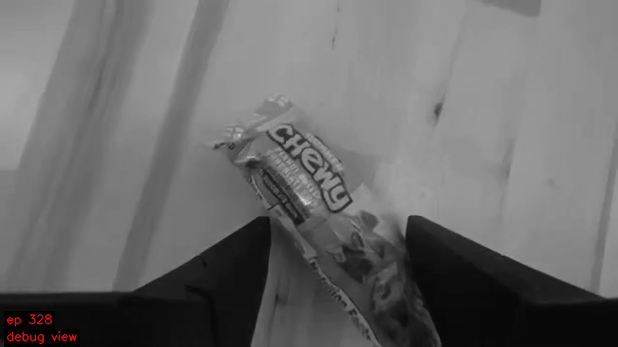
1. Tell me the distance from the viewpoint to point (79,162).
The camera is 112mm from point (79,162).
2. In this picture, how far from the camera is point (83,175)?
112mm or so.
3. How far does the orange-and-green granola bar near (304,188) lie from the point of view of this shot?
Around 97mm.
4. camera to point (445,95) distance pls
It's 123mm away.
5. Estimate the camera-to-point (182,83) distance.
Somewhere near 117mm.
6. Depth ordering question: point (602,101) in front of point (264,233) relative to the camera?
No.
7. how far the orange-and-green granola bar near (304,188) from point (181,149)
roughly 51mm
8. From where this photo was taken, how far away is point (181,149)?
It's roughly 115mm from the lens.
